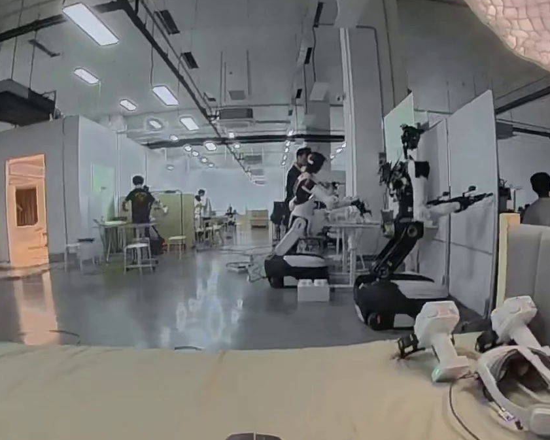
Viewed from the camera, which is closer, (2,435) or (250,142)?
(2,435)

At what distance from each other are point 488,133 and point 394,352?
222.2 centimetres

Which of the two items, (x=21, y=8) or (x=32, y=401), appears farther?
(x=21, y=8)

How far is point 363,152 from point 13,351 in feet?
18.526

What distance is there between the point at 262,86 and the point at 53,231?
516.1cm

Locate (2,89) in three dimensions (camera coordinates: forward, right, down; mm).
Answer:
(5123, -4653, -2473)

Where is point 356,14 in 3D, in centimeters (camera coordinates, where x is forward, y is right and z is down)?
(437.4, 106.6, -270.4)

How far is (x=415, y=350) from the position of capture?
35.31 inches

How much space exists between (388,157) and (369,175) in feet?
4.096

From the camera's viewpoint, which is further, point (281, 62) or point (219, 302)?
point (281, 62)

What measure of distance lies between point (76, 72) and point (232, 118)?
330.9cm

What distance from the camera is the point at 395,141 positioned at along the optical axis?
4.238m

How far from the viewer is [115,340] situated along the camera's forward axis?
2.421 m

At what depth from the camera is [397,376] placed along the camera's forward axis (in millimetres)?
800

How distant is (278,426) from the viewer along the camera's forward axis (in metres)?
0.605

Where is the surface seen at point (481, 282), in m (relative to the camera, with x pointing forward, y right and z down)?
(2.614, 1.626, 0.445)

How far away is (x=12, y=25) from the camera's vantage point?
466.4 cm

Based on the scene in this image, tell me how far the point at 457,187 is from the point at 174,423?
125.58 inches

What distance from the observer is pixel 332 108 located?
7.344 meters

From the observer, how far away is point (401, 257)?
2.684 meters

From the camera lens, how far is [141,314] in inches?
124.61

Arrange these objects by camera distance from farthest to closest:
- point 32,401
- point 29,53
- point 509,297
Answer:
point 29,53, point 509,297, point 32,401

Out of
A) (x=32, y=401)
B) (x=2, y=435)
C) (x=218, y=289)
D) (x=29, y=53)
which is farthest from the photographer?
(x=29, y=53)
